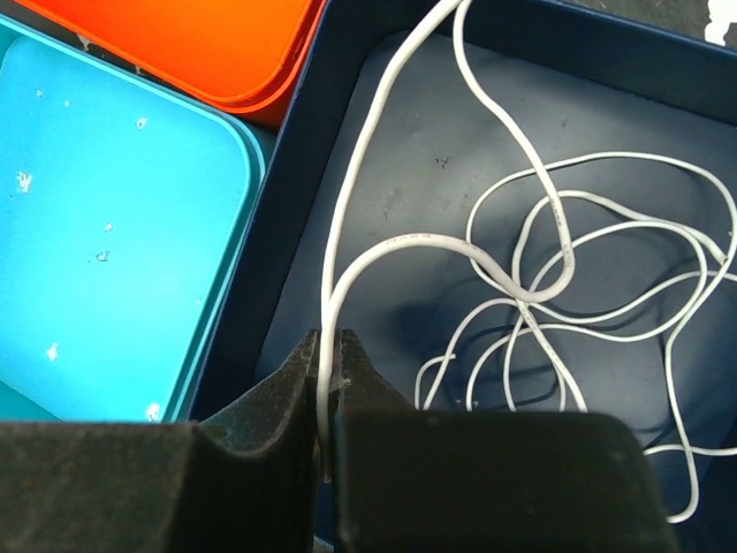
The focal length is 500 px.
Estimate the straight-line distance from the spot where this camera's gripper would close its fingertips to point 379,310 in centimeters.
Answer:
6.7

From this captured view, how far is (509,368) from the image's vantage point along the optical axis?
20.3 centimetres

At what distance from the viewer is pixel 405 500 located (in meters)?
0.031

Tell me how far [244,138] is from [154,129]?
9.3 centimetres

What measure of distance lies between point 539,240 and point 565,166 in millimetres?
29

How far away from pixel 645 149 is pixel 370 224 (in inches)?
4.21

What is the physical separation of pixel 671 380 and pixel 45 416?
0.298 m

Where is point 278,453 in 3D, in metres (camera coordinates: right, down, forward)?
(-0.012, 0.023, 0.064)

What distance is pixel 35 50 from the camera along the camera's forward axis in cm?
24.4

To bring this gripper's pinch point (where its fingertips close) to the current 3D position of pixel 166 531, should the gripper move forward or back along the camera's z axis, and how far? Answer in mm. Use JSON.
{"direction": "back", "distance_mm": 115}

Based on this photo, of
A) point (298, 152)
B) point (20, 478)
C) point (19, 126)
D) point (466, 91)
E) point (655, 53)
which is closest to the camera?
point (20, 478)

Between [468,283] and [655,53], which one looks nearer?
[655,53]

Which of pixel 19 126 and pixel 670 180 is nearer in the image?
pixel 670 180

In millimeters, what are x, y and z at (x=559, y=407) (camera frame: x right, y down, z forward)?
(76, 52, 200)

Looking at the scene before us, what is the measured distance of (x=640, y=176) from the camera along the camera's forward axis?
18.6cm

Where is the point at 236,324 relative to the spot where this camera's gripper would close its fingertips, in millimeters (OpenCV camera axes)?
(-38, -1, 40)

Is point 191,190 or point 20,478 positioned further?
point 191,190

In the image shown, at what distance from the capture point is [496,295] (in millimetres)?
202

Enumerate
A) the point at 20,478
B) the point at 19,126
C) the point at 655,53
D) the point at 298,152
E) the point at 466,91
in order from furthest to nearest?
the point at 19,126 > the point at 466,91 > the point at 298,152 > the point at 655,53 > the point at 20,478

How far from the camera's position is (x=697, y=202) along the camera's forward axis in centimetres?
18.2

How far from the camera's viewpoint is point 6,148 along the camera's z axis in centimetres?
25.4

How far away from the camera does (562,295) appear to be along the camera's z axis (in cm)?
19.6

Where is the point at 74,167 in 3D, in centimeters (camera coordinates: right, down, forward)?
(-14.8, -5.5, 24.5)

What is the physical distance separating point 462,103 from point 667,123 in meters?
0.074

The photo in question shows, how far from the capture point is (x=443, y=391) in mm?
210

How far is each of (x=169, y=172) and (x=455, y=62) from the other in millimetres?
137

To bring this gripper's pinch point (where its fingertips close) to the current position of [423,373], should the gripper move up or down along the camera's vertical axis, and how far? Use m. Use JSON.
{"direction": "down", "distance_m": 0.022}
